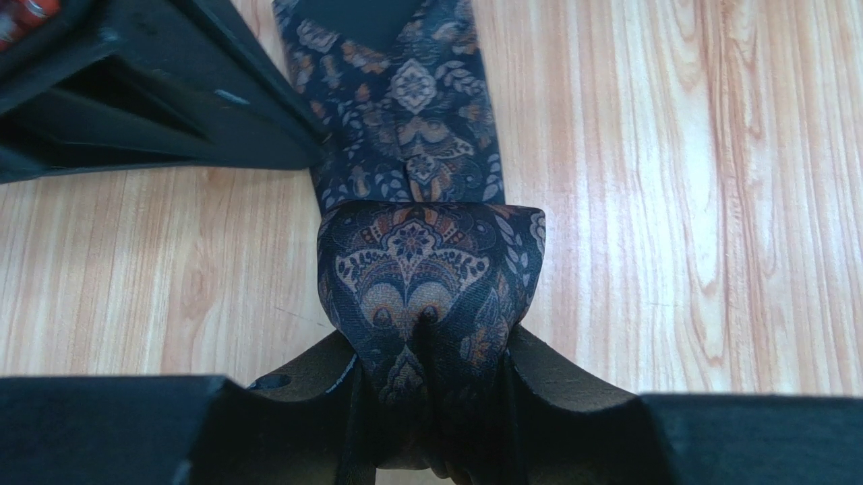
Query: A list sorted from nearest to farthest from the camera puts the flat strip at (404,101) before the coil at (426,273). Is that order wrong or correct?
Result: Wrong
Query: If this scene were split into depth-ordered layers for compositing, would the layer for the flat strip at (404,101) sit above the layer for the coil at (426,273)?
Result: No
